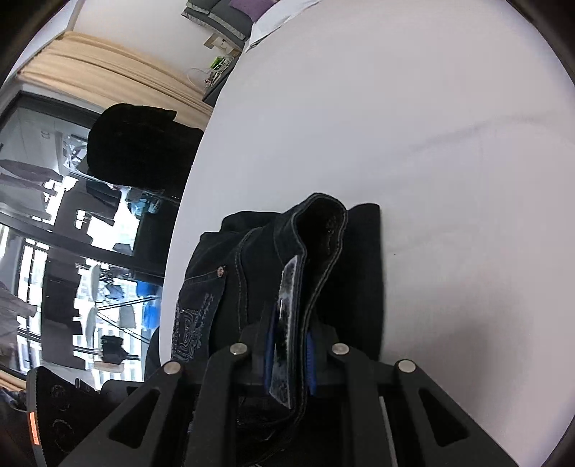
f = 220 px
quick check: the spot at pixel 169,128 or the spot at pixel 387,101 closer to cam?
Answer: spot at pixel 387,101
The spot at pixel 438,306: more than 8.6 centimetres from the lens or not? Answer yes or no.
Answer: Yes.
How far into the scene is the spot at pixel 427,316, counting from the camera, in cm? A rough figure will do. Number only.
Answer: 13
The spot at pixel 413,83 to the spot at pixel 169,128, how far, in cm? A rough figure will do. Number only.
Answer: 136
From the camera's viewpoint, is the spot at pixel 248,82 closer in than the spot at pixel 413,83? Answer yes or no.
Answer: No.
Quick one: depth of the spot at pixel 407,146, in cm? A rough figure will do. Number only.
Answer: 17
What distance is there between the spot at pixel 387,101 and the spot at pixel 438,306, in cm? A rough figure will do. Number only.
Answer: 22
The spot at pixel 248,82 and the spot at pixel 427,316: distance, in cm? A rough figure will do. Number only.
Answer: 75
